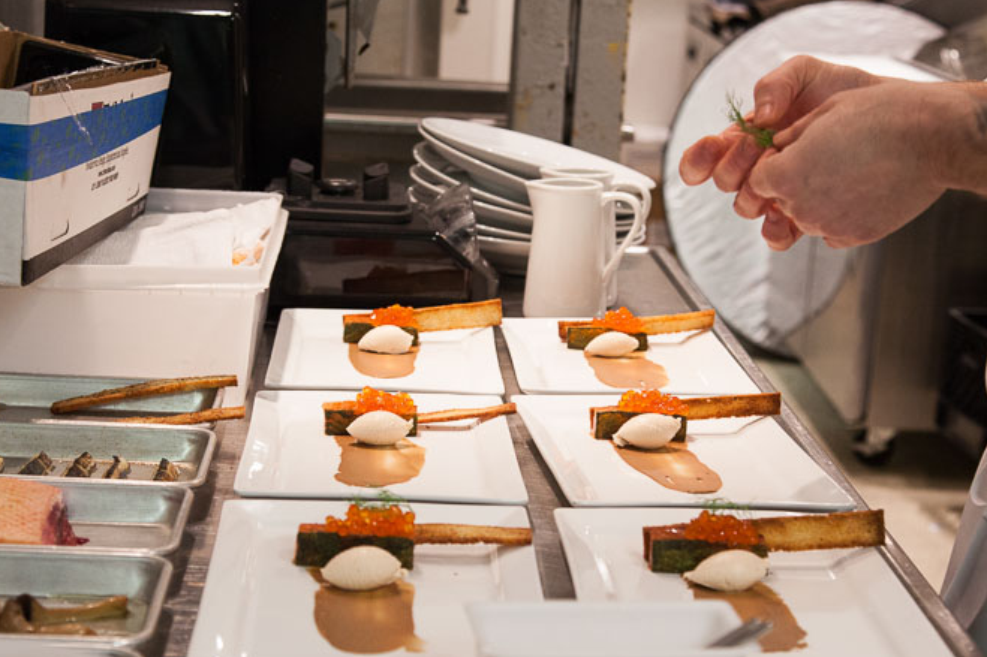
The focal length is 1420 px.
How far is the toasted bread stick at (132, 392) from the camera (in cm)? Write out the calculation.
Edges: (49, 409), (237, 376)
Actual size ≈ 22.8 cm
Size in the image = √((237 − 49)² + (409 − 376)²) = 191 px
Depth = focal length × actual size / size in the image = 1420 × 22.8 / 191 = 169.5 cm
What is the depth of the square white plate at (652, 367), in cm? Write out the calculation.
Edges: (510, 359), (738, 360)
Actual size ≈ 31.5 cm
Size in the image = √((738 − 510)² + (360 − 359)²) = 228 px
Depth = focal length × actual size / size in the image = 1420 × 31.5 / 228 = 196.2 cm
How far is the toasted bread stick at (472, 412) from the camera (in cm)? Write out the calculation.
Edges: (416, 420), (516, 409)
Actual size ≈ 12.1 cm
Size in the image = √((516 − 416)² + (420 − 409)²) = 101 px
Depth = focal length × actual size / size in the image = 1420 × 12.1 / 101 = 170.1 cm
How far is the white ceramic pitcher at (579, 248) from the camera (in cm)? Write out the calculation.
Edges: (586, 179), (586, 318)
Actual size ≈ 20.9 cm
Size in the image = 318 − 179 = 139 px
Depth = focal length × actual size / size in the image = 1420 × 20.9 / 139 = 213.5 cm
